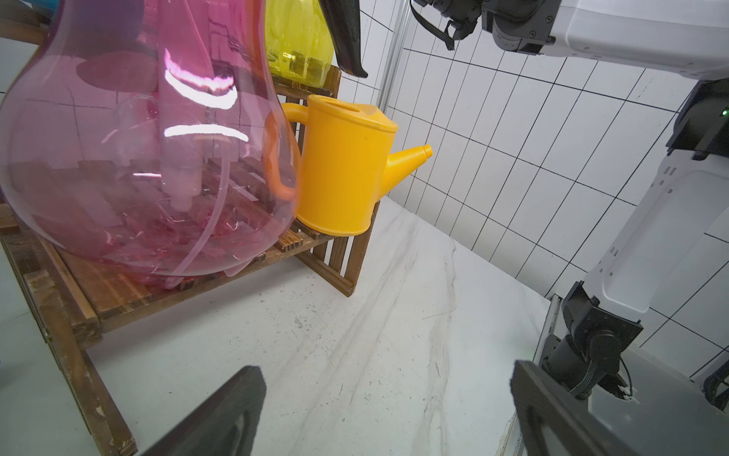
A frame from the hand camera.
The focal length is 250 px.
Input: How much more remote from the camera is the spot at 169,352 than the spot at 181,410, in centimeters?
Output: 3.5
Input: Guess how far the spot at 654,286 is from the lens. Measure in centimeters.
Output: 30.8
Input: Let me know the depth of the spot at 666,432. Measure in centimeters.
Output: 38.7
Input: Length of the straight line joining the spot at 666,432 and the spot at 654,286, in centimeters?
Output: 26.3
Input: In terms of distance from the camera, does the spot at 115,418 exceed the spot at 251,207? (yes/no)
Output: yes
Input: Depth of the spot at 576,336 from the viewer, in centimeters?
Output: 35.1
Input: how far is the spot at 576,336 from the spot at 115,418 in real life
Measure in centimeters.
Output: 50.2
Input: So how far is the spot at 181,410 from the spot at 251,207, in centimeters?
Output: 20.8
